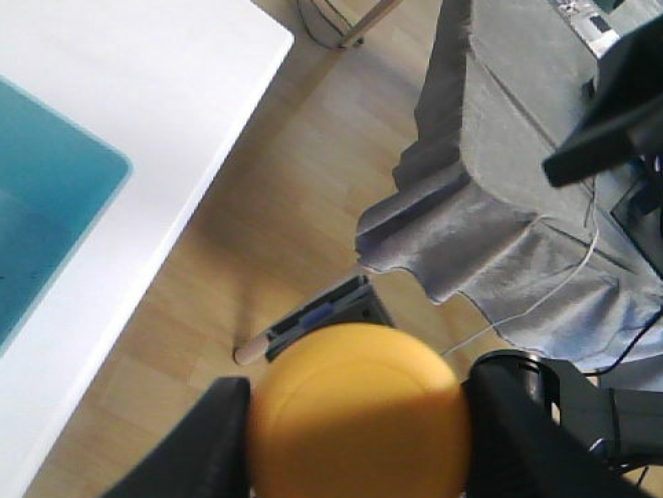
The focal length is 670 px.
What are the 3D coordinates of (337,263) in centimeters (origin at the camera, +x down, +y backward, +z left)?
(3.9, -184.1, -1.7)

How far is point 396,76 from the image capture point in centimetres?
247.0

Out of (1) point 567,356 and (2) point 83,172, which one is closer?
(2) point 83,172

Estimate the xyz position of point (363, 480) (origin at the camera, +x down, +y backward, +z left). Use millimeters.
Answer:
(34, -99, -5)

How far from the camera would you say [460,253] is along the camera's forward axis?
107.4 cm

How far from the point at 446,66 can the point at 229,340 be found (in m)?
0.766

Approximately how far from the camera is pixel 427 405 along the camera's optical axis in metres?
0.103

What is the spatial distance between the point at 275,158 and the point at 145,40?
1.181 meters

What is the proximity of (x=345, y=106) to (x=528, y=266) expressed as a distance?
1.276m

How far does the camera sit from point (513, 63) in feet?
4.034

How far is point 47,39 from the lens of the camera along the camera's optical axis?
2.122 feet

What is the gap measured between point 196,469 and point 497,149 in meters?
1.010

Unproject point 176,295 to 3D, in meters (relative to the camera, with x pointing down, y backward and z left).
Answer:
(0.101, -1.512, 0.340)

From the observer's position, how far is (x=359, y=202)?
2016mm

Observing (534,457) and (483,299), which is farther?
(483,299)

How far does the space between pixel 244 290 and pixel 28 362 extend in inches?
44.35

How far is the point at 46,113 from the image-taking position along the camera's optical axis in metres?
0.486

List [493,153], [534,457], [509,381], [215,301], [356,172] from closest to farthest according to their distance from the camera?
[534,457] < [509,381] < [493,153] < [215,301] < [356,172]

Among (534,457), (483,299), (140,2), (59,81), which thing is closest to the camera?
(534,457)

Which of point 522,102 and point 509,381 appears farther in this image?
point 522,102

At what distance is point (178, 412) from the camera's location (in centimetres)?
139.0

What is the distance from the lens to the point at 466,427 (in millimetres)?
106

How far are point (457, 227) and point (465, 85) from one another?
23.7cm
